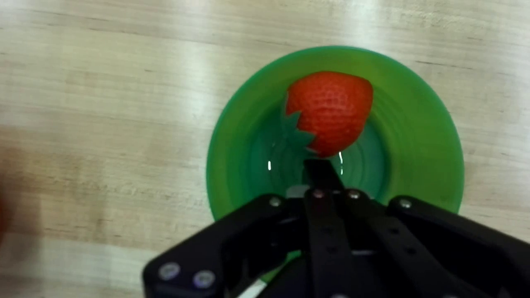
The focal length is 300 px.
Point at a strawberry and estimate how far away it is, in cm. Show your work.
Location: (330, 95)
Edges: (298, 129), (369, 82)
Size in the image = sqrt((369 - 298)**2 + (129 - 82)**2) = 85 px
Actual size ~ 4.4 cm
Distance from the camera = focal length * actual size / size in the image = 300 * 4.4 / 85 = 15.5 cm
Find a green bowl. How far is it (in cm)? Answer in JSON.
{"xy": [403, 158], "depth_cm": 17.5}
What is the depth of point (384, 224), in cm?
9.9
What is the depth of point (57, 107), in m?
0.188
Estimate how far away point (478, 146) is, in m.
0.189
